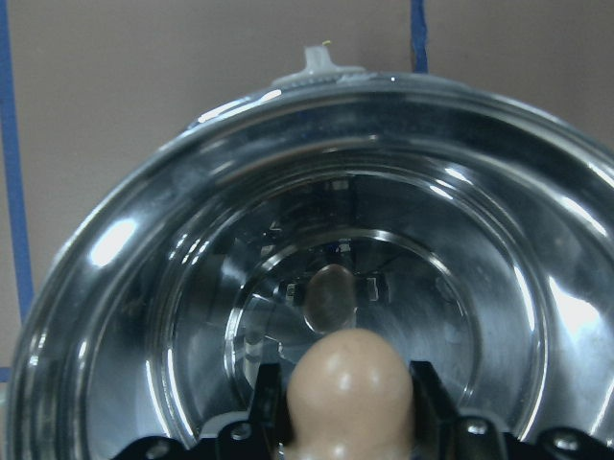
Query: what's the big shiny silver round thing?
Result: a metal bowl or pot
Query: Can you tell how far the spot at x=350, y=379 is from the camera in centimeters?
Result: 14 cm
Query: Please compute the straight-line distance between the spot at x=350, y=379 and pixel x=65, y=371. In centimeters, please.
Result: 10 cm
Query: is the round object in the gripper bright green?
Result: no, it's a pale tan-orange
Query: Tell me: pixel x=256, y=287 or pixel x=193, y=166, which is nearer the camera?
Result: Pixel x=193, y=166
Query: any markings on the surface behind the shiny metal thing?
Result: Yes, there are blue lines on the brownish-grey surface.
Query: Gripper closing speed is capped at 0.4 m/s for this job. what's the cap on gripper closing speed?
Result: 0.4 m/s
